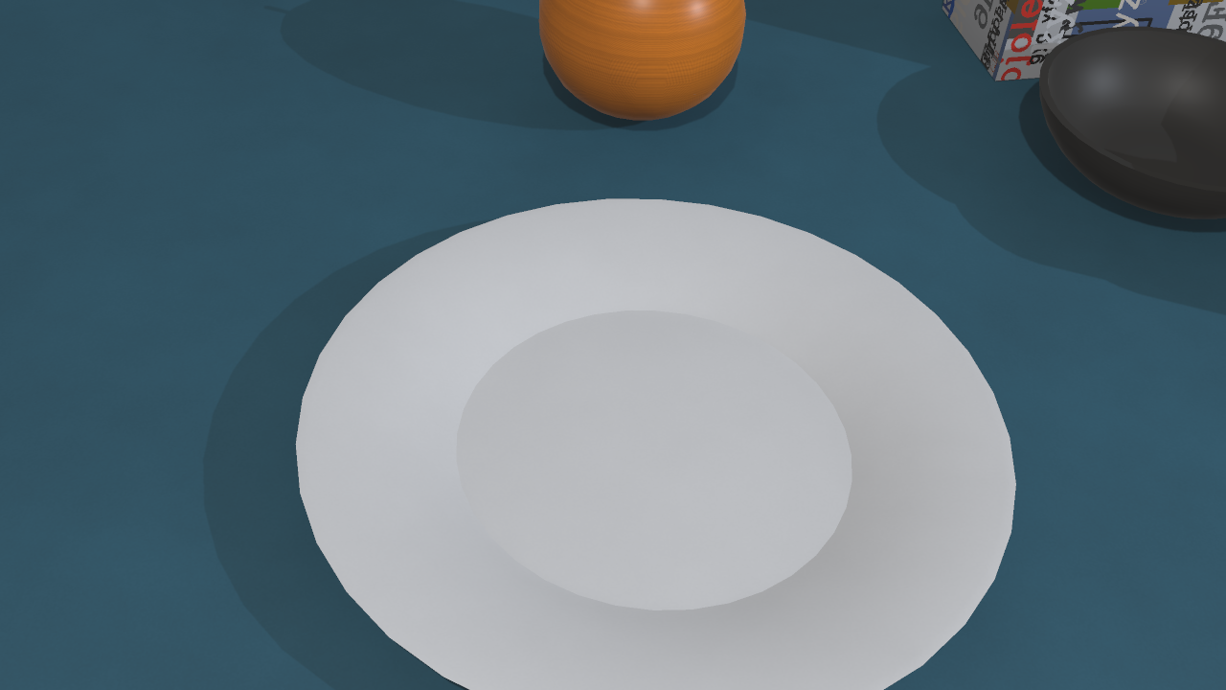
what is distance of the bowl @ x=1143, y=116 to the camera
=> roughly 510 millimeters
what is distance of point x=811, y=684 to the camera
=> roughly 312 millimeters
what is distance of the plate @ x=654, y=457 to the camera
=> roughly 373 millimeters
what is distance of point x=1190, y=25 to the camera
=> roughly 531 millimeters
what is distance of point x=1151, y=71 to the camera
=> roughly 511 millimeters
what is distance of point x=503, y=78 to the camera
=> roughly 515 millimeters
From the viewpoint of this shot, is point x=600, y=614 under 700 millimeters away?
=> yep
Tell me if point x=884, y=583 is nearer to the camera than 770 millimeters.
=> yep
